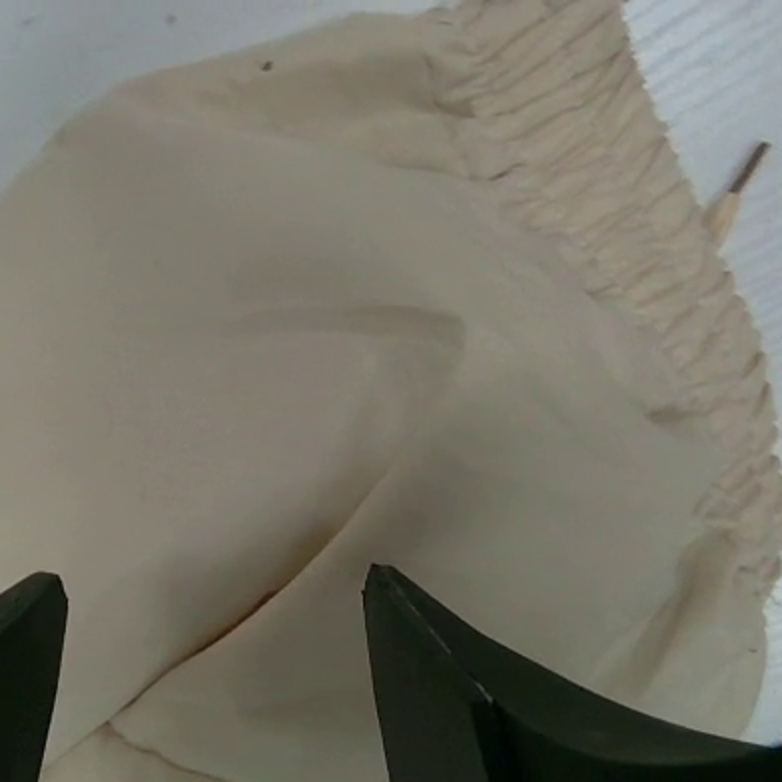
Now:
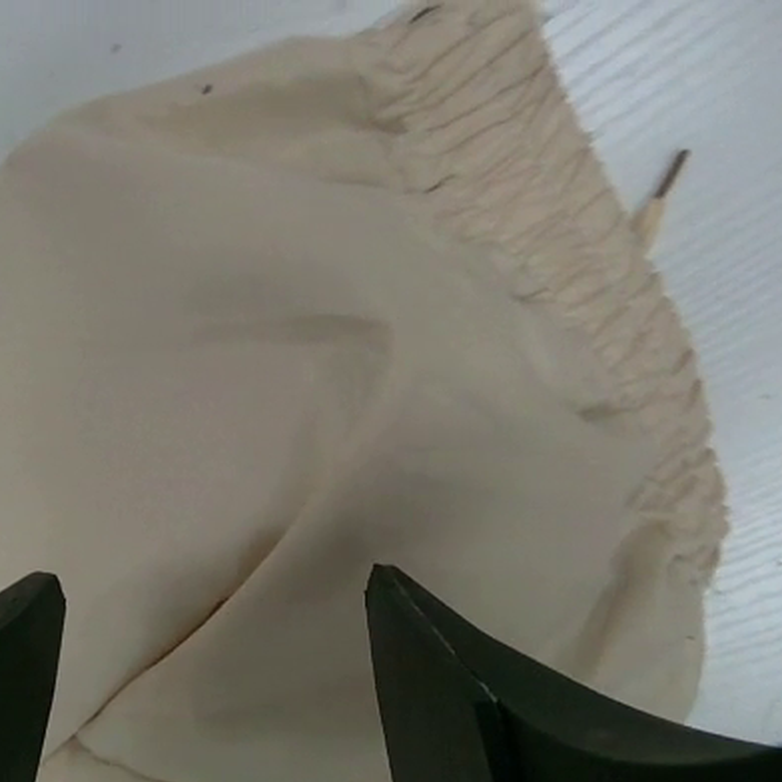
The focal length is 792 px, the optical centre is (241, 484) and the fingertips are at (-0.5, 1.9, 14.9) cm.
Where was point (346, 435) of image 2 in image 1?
[405, 430]
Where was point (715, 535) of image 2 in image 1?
[777, 545]
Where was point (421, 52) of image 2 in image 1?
[494, 32]
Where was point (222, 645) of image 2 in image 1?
[268, 631]
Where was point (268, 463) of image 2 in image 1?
[316, 451]
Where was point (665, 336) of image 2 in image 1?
[735, 337]
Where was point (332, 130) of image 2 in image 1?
[395, 112]
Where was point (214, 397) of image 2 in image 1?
[262, 382]
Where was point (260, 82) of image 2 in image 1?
[322, 60]
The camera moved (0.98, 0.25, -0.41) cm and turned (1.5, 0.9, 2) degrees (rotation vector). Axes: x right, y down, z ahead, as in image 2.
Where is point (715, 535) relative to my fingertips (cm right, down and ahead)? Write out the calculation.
Same point in image 1: (777, 545)
Lens distortion: small
Corrected for the turn = (777, 545) rotated by (-1.5, -0.9, -2) degrees = (762, 547)
Disparity in x = 762 - 715 = 47 px
Pixels from centre = 762 - 241 = 521 px
Depth = (focal length × move right - pixels from centre × move ahead) / disparity = (792 × 0.98 - 521 × (-0.41)) / 47 = (776.16 - (-213.61)) / 47 = 989.77 / 47 = 21.1 cm
Right of the camera ≈ 12.8 cm
Down from the camera ≈ 1.4 cm
Offset = (right, down, depth) - fingertips = (12.8, 1.4, 21.1) - (-0.5, 1.9, 14.9) = (13.3, -0.5, 6.2) cm
Would the fingertips close on that exact spot? no
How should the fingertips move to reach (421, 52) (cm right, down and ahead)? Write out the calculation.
Same point in image 1: (494, 32)
Lens distortion: small
Corrected for the turn = (494, 32) rotated by (-1.5, -0.9, -2) degrees = (462, 53)
Disparity in x = 462 - 421 = 41 px
Pixels from centre = 462 - 241 = 221 px
Depth = (focal length × move right - pixels from centre × move ahead) / disparity = (792 × 0.98 - 221 × (-0.41)) / 41 = (776.16 - (-90.61)) / 41 = 866.77 / 41 = 21.1 cm
Right of the camera ≈ 4.9 cm
Down from the camera ≈ -11.7 cm
Offset = (right, down, depth) - fingertips = (4.9, -11.7, 21.1) - (-0.5, 1.9, 14.9) = (5.4, -13.6, 6.2) cm
Would the fingertips close on that exact spot? no
